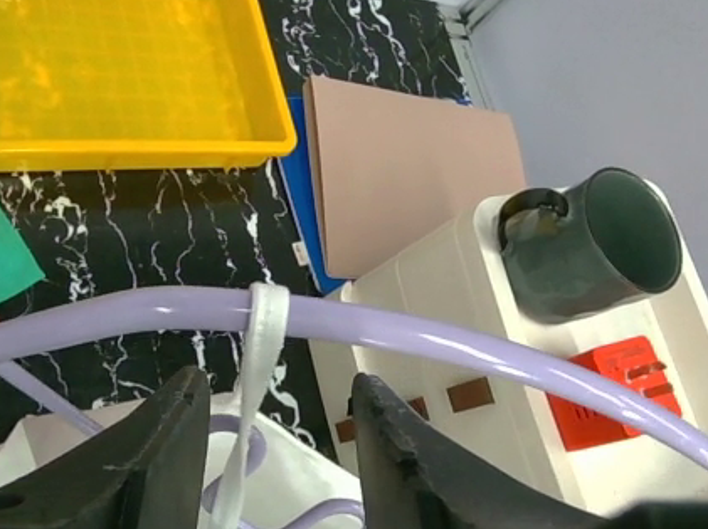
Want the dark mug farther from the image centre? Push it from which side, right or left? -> Left.
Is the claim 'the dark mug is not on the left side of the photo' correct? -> Yes.
